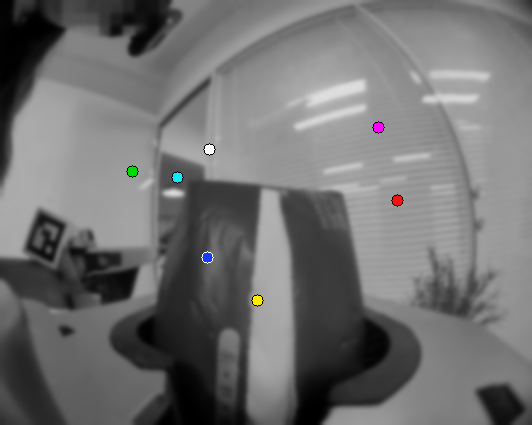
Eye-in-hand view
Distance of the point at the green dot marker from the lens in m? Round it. 1.10
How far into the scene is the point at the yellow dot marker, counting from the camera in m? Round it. 0.05
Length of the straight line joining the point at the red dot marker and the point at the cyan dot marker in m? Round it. 2.01
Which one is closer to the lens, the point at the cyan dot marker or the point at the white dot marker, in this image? point at the white dot marker
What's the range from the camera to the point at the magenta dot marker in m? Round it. 0.44
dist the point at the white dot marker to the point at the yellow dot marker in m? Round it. 0.94
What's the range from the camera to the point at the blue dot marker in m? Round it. 0.05
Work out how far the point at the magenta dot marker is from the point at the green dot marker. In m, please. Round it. 1.75
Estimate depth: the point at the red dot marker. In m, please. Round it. 0.41
